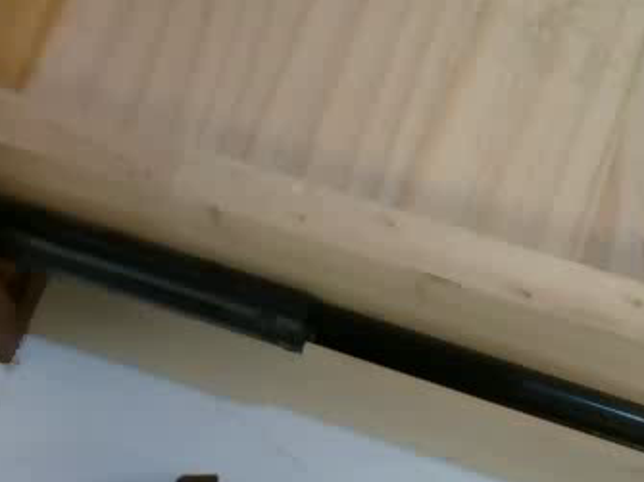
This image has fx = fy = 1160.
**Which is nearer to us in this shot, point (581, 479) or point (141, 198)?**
Of point (581, 479) and point (141, 198), the one in front from the camera's view is point (141, 198).

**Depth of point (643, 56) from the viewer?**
The depth of point (643, 56) is 41.4 cm.

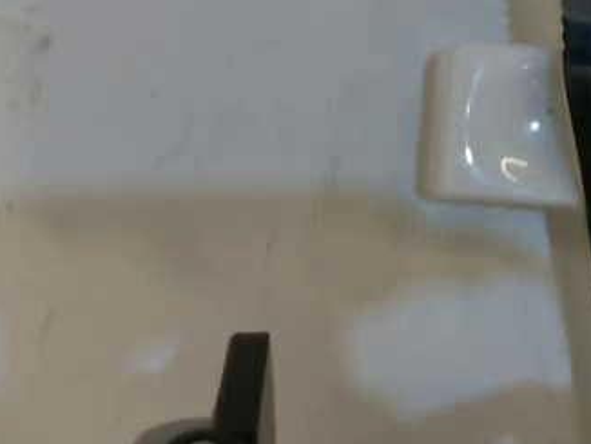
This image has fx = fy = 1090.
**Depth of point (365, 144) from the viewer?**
The depth of point (365, 144) is 23.1 cm.

